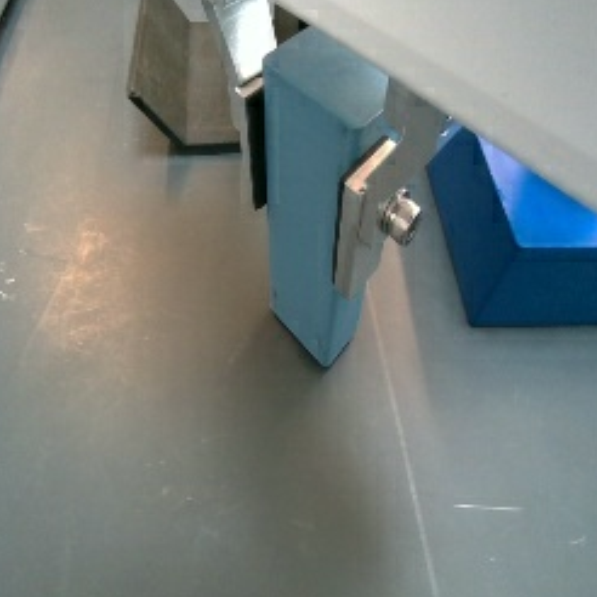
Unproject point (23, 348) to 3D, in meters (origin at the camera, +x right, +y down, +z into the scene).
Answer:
(-0.135, 0.018, 0.181)

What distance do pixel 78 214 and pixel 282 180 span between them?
0.146 meters

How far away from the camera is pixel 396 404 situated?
0.182 m

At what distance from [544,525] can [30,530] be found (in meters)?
0.213

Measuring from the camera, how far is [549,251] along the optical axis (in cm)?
16.7

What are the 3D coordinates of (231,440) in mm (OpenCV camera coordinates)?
(-30, 48, 169)

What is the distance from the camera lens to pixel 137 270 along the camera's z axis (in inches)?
8.09

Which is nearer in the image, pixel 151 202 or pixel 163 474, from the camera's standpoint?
pixel 163 474

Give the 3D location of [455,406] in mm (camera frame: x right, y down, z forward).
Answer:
(76, 39, 183)

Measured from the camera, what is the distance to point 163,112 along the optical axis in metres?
0.234

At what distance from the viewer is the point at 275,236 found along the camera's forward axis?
0.544ft

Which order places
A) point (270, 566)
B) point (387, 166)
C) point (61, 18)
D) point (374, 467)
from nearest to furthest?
point (387, 166) → point (270, 566) → point (374, 467) → point (61, 18)

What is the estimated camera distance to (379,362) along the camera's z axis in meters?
0.191

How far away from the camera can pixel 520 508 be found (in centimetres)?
16.4

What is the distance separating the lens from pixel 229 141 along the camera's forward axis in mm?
248

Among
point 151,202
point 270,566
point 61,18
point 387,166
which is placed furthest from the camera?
point 61,18

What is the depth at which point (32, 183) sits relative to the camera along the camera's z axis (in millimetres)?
230

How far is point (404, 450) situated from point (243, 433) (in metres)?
0.073

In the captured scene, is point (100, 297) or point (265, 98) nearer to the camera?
point (265, 98)

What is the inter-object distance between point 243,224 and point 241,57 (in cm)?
10.2

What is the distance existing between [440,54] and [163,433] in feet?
0.503

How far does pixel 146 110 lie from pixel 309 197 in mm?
140
